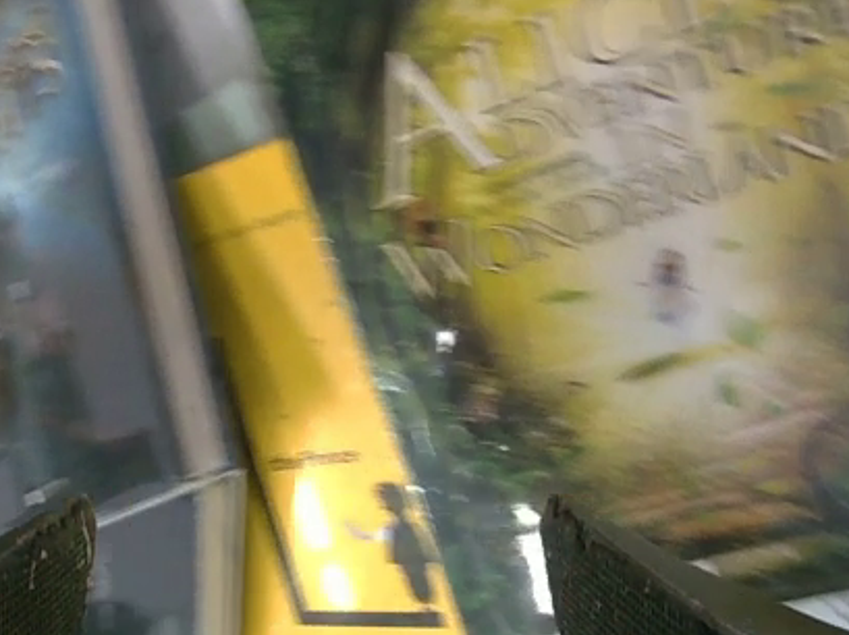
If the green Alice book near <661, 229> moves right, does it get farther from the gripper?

Yes

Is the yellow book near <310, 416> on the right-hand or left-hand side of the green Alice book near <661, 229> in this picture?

Left

